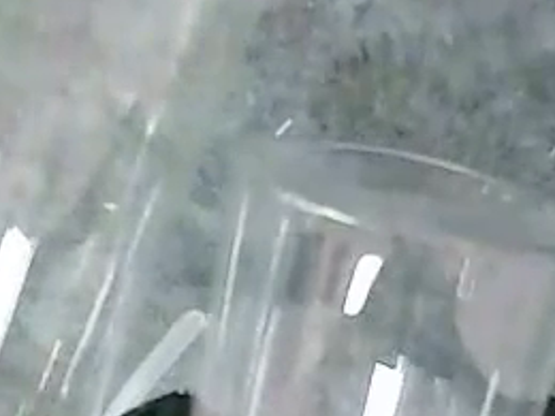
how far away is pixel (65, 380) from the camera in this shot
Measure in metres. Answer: ~0.143 m.
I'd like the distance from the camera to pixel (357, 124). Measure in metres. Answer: ~0.130 m.
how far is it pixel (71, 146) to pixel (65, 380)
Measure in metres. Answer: ~0.035 m.
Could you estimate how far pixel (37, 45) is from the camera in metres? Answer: ~0.133 m.
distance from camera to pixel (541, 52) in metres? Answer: ~0.126 m.
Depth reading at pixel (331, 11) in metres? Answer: ~0.128 m.
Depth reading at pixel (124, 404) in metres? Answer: ~0.143 m.
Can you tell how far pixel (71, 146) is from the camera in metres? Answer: ~0.135 m.
